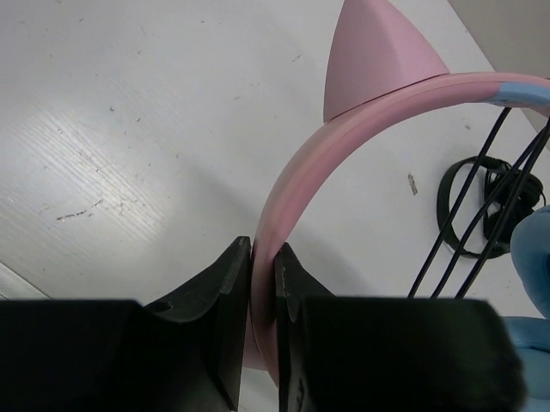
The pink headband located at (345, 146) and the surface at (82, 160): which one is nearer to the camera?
the pink headband located at (345, 146)
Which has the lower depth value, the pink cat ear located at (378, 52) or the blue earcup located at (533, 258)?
the pink cat ear
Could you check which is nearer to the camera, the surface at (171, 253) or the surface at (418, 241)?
the surface at (171, 253)
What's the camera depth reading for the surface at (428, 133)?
508 millimeters
